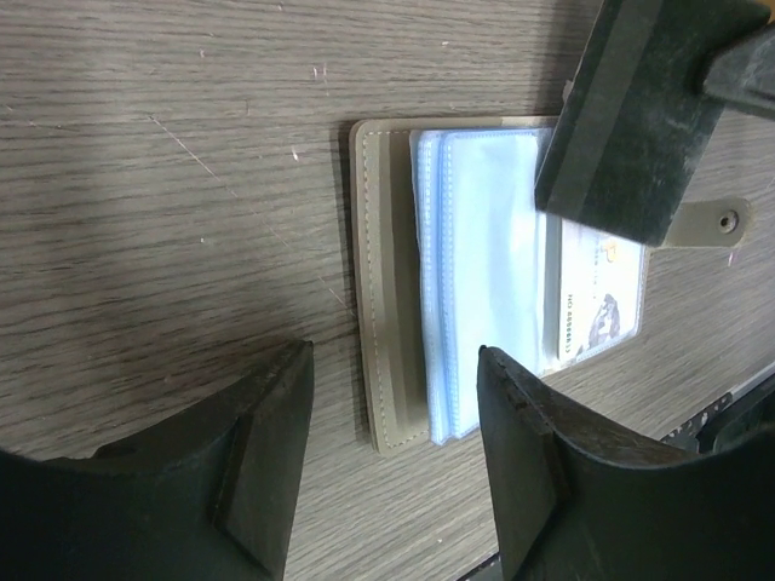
| lateral correction for the white VIP card | Right. |
